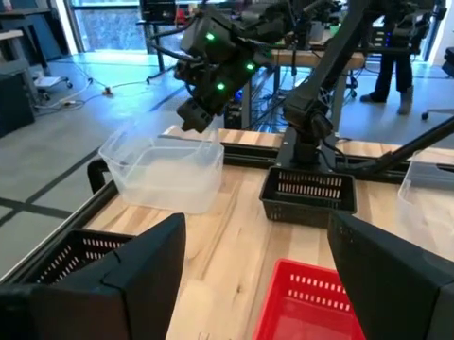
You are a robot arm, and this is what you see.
In the image, to point at the red perforated basket seen at (307,311), up or down for the end effector?
Down.
If I wanted my jaws lined up with the red perforated basket seen at (307,311), how far would I slide sideways?
Right by 9.0 cm.
With 10 cm more along my pointing direction, would I still be short of the red perforated basket seen at (307,311)? True or false?
True.
